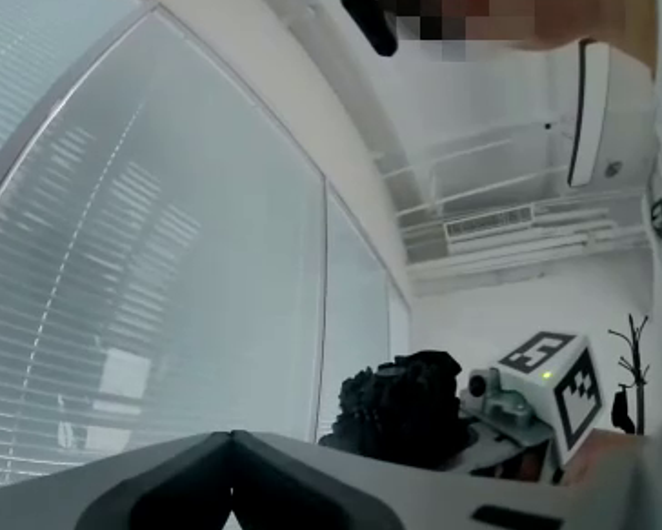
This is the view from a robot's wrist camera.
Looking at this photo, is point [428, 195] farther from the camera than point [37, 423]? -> yep
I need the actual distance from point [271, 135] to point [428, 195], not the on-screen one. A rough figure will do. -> 232 cm
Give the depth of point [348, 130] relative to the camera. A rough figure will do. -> 229 cm
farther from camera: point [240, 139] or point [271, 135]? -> point [271, 135]
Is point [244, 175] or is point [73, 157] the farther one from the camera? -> point [244, 175]
